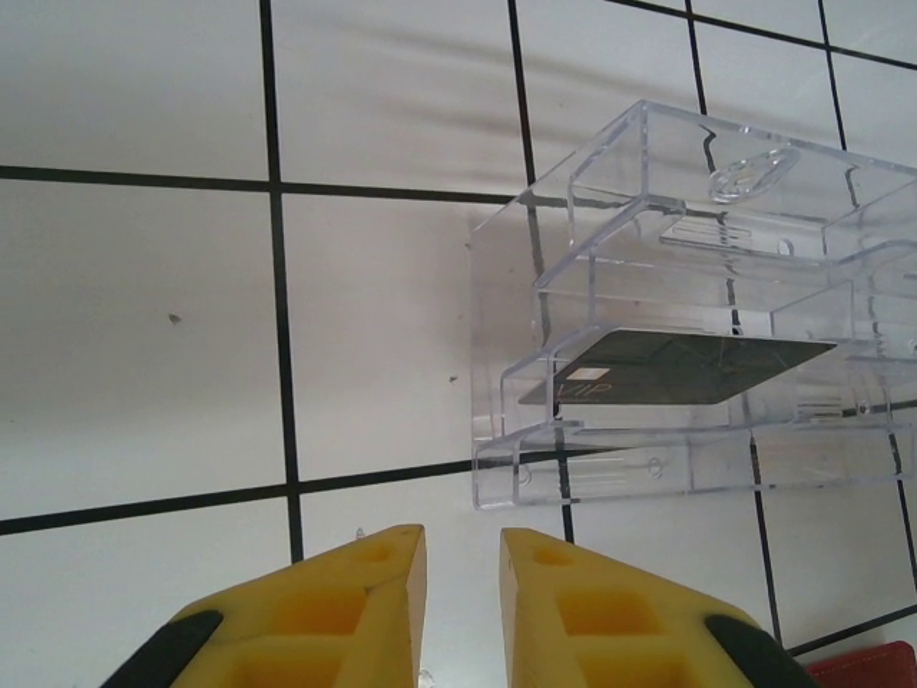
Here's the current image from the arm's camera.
Want the red wallet farther from the image centre? Push it from which side, right or left? left
After rotating the image 180 degrees, is the dark credit card near [688, 370] on the left or right of the red wallet? right
If this photo were converted to a disparity image with closer points shown lighter, which would be darker, the red wallet or the dark credit card near [688, 370]? the red wallet
To stretch a string straight from the camera to one object, which needs the shorter string, the dark credit card near [688, 370] or the red wallet? the dark credit card
